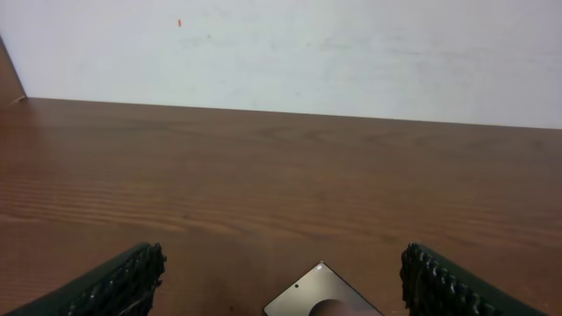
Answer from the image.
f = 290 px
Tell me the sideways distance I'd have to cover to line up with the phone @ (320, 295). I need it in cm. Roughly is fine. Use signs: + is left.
-3
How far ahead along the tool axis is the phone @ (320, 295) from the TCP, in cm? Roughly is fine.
10
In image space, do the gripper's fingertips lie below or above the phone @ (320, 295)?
above
